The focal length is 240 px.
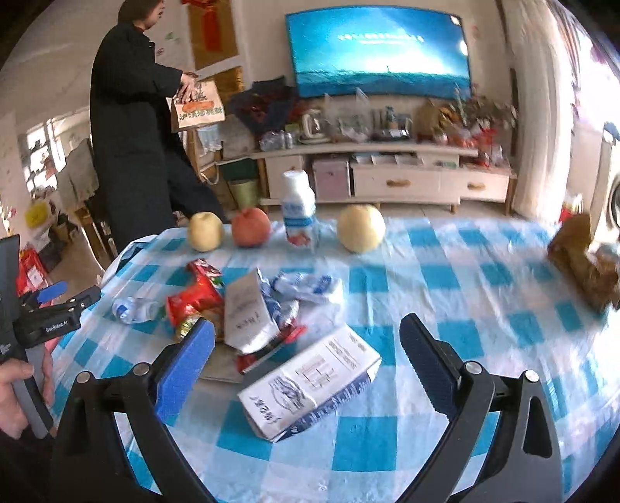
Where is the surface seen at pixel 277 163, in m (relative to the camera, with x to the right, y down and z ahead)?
(-0.183, -0.563, 1.403)

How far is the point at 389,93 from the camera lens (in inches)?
47.72

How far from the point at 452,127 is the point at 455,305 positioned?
142.1cm

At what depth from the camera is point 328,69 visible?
3.903 feet

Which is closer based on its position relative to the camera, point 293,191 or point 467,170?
point 293,191

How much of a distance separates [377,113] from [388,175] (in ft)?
1.565

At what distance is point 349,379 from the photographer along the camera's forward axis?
0.176 metres

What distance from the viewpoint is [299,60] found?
3.880 ft

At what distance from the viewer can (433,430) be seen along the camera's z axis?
14.1 centimetres

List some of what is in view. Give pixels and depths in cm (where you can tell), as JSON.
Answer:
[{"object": "flattened milk carton", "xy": [310, 381], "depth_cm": 17.9}, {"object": "white bottle", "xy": [298, 213], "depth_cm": 36.6}, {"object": "paper bag", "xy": [198, 106], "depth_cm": 65.7}, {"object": "dark coat", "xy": [128, 128]}, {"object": "red apple", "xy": [251, 226], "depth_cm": 42.0}]

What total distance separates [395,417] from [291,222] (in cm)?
30.8

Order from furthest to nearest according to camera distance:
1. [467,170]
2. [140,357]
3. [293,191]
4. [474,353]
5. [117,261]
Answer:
[467,170] → [117,261] → [293,191] → [140,357] → [474,353]

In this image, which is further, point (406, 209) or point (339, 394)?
point (406, 209)

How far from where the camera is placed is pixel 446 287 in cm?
28.0

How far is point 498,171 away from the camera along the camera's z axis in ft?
3.501

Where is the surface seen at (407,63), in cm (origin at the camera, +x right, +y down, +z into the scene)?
(64.5, -121.2, 104.6)

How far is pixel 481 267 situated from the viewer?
296 millimetres

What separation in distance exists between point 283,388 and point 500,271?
0.348m
